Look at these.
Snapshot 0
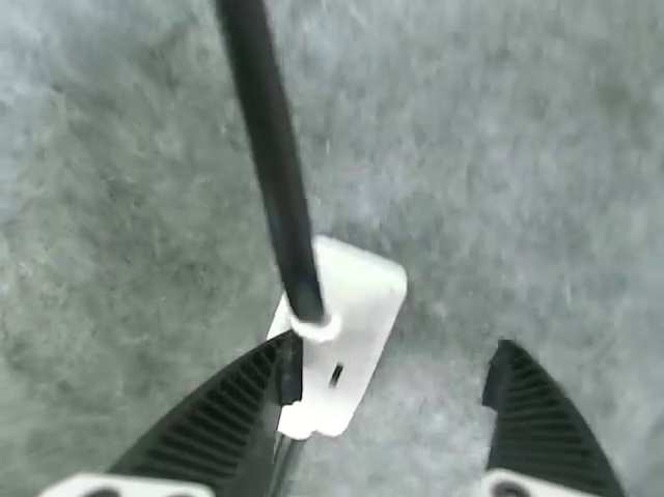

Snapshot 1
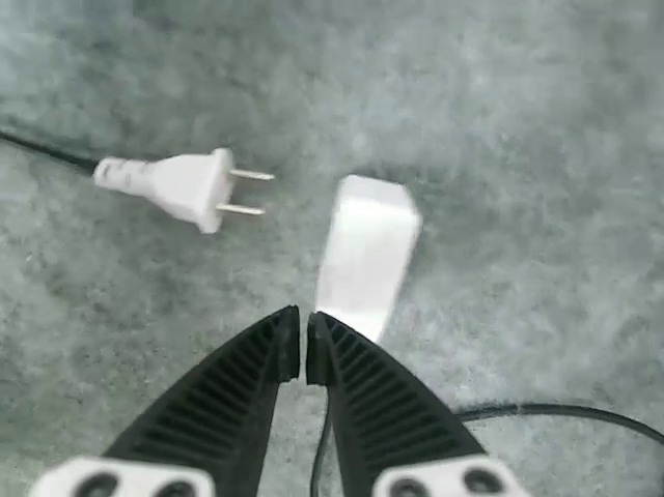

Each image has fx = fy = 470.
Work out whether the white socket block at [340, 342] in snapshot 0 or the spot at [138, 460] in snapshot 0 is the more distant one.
the white socket block at [340, 342] in snapshot 0
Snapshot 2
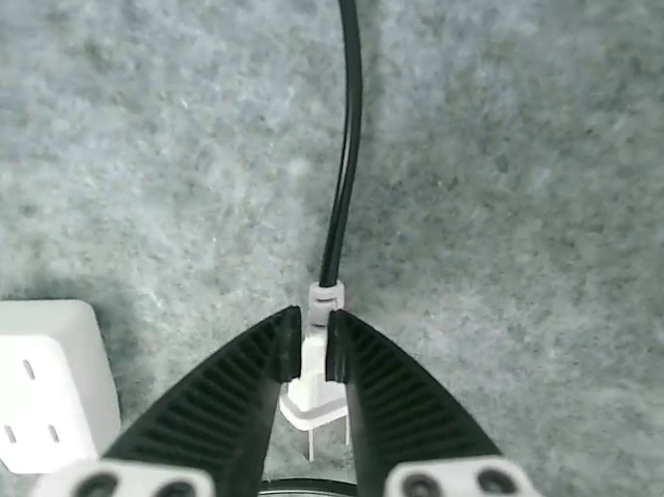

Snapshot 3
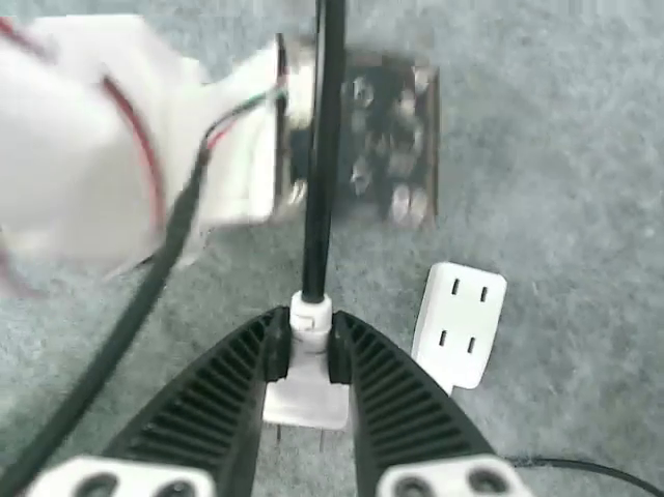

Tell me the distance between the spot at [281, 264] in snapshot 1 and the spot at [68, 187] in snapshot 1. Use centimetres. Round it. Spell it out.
eight centimetres
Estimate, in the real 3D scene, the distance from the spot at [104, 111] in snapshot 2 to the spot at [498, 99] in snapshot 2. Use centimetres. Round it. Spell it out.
nine centimetres
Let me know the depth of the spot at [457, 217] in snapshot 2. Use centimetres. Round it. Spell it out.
twelve centimetres
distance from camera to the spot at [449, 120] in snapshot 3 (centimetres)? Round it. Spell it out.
twenty-two centimetres
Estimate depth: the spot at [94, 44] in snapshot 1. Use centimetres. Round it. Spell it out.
fourteen centimetres
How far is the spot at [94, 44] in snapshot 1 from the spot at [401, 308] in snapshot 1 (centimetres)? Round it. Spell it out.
thirteen centimetres
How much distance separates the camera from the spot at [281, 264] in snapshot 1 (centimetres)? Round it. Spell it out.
seventeen centimetres
